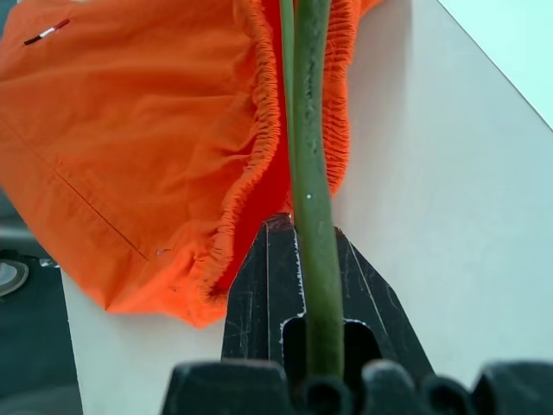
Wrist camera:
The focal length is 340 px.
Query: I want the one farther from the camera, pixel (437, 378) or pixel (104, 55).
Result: pixel (104, 55)
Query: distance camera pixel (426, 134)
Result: approximately 23 centimetres
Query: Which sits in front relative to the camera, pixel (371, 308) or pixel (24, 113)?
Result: pixel (371, 308)
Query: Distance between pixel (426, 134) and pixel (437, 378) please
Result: approximately 21 centimetres
